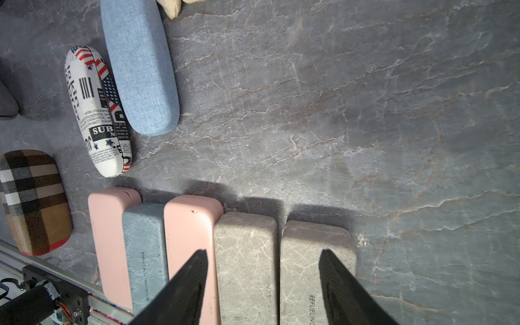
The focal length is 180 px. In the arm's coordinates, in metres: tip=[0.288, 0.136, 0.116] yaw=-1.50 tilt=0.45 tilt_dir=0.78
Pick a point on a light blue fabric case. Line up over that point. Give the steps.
Light blue fabric case: at (132, 23)
Going straight down, the gripper lands at: (291, 196)
Gap right in the picture ≈ -0.158 m
Gap up in the picture ≈ 0.164 m
Picture right, in the arm's axes = (cos(yaw), sin(yaw)) = (cos(-1.50), sin(-1.50)) = (0.071, -0.997)
Picture up, in the arm's axes = (-sin(yaw), cos(yaw)) = (0.997, 0.071)
Move = gap right · picture right + gap up · picture up = -0.158 · (0.071, -0.997) + 0.164 · (0.997, 0.071) = (0.152, 0.169) m
Target = tip + move = (0.288, 0.136) + (0.152, 0.169) = (0.440, 0.305) m
Length of the move = √(0.152² + 0.169²) = 0.227 m
Lined up already (within 0.02 m)? 0.227 ≥ 0.02, so no
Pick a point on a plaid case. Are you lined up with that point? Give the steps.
Plaid case: at (44, 195)
Going straight down, the gripper lands at: (291, 196)
Gap right in the picture ≈ -0.385 m
Gap up in the picture ≈ -0.032 m
Picture right, in the arm's axes = (cos(yaw), sin(yaw)) = (cos(-1.50), sin(-1.50)) = (0.071, -0.997)
Picture up, in the arm's axes = (-sin(yaw), cos(yaw)) = (0.997, 0.071)
Move = gap right · picture right + gap up · picture up = -0.385 · (0.071, -0.997) + (-0.032) · (0.997, 0.071) = (-0.059, 0.382) m
Target = tip + move = (0.288, 0.136) + (-0.059, 0.382) = (0.229, 0.518) m
Length of the move = √((-0.059)² + 0.382²) = 0.387 m
Lined up (within 0.02 m)? 0.387 ≥ 0.02, so no
